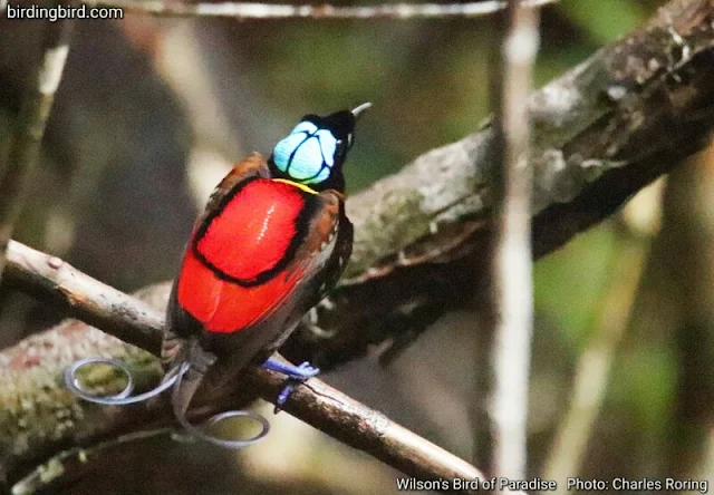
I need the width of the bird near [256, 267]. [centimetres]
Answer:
About 6.2 centimetres.
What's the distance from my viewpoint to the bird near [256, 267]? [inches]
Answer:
Looks like 22.1 inches.
